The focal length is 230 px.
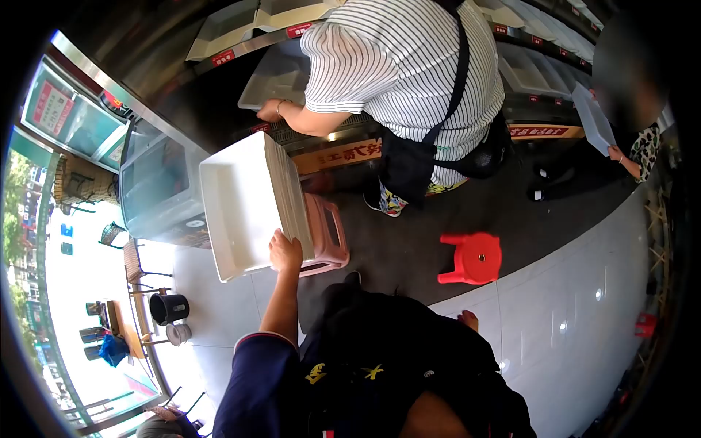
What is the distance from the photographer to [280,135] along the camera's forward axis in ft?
2.842

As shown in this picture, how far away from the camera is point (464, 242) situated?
1.059 metres

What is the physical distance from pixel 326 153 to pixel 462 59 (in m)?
0.737

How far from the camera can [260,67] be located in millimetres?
694

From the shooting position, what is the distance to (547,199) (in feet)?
4.635

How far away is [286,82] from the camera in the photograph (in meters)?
0.785

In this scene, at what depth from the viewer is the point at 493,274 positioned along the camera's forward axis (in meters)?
1.016

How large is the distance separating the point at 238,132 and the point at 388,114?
2.358 ft

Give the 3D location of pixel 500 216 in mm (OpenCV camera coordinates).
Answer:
(1254, -29, 1493)

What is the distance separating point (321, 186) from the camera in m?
1.275

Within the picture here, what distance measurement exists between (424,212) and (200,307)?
1862 mm

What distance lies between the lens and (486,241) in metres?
1.051

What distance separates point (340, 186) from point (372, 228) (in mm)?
394

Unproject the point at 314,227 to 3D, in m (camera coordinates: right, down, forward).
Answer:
(-0.123, 0.031, 0.905)

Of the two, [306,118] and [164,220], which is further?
[164,220]

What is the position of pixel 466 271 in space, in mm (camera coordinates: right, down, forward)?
(648, 275, 1049)

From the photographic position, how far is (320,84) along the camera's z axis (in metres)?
0.327

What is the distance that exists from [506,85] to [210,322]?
8.622 feet

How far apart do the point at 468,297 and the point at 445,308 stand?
7.18 inches
